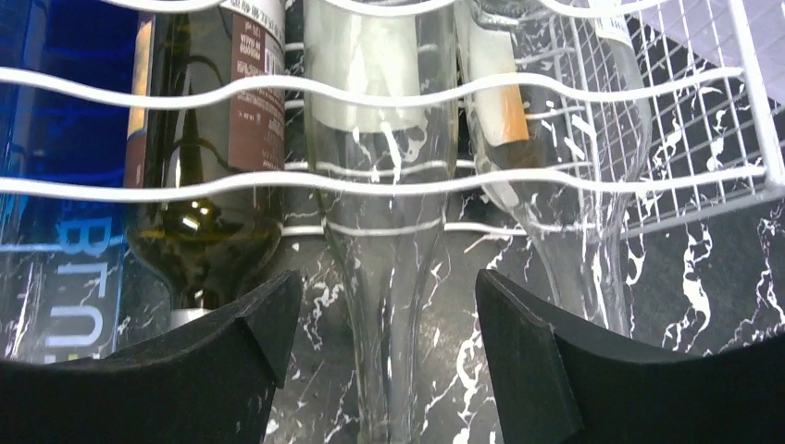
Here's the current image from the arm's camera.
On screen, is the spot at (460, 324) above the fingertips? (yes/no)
No.
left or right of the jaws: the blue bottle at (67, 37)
Left.
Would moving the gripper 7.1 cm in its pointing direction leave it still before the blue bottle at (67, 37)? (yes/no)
Yes.
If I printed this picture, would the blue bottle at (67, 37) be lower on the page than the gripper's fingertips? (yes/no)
No.
